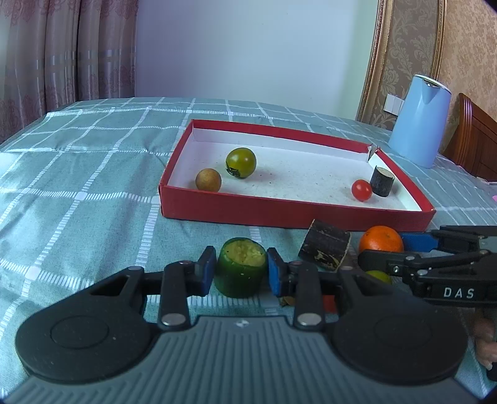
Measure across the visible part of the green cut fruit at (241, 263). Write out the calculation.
Physical size ≈ 4.1 cm
Edge pixels: (234, 298), (248, 238)
Apparent size = √((248 − 234)² + (298 − 238)²) = 62 px
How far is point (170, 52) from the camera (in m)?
1.025
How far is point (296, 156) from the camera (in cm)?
34.8
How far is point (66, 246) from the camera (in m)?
0.149
